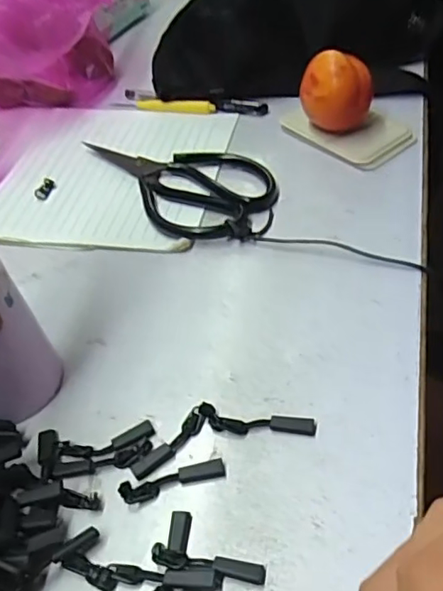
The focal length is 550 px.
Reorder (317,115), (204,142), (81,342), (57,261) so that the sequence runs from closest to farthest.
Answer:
1. (81,342)
2. (57,261)
3. (317,115)
4. (204,142)

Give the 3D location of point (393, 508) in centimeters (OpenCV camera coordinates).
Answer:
(8.5, 10.5, 25.7)

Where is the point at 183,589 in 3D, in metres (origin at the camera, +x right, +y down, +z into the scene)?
(-0.018, 0.134, 0.240)

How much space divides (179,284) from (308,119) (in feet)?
0.635

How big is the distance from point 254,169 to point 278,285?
0.129m

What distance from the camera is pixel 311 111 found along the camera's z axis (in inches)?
18.25

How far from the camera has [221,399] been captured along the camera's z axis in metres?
0.314

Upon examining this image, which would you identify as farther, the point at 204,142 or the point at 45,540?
the point at 204,142

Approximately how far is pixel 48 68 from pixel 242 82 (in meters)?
0.174

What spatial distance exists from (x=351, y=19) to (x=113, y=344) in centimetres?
41.2

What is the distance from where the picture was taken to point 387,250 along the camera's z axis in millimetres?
378

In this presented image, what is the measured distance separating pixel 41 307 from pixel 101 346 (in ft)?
0.189

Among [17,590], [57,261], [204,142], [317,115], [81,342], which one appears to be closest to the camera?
[17,590]

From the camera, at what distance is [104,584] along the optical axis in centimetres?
24.7

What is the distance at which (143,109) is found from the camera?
0.552 metres

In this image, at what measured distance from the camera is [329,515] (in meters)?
0.259

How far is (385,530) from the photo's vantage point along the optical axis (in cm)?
25.0

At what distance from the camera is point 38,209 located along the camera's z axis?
0.458 meters

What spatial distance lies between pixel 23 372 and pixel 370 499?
20.6cm

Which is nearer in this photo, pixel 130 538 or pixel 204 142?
pixel 130 538

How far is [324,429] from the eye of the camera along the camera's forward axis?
0.293 metres

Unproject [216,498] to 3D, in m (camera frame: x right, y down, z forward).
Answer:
(-0.002, 0.104, 0.274)

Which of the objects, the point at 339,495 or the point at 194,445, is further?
the point at 194,445
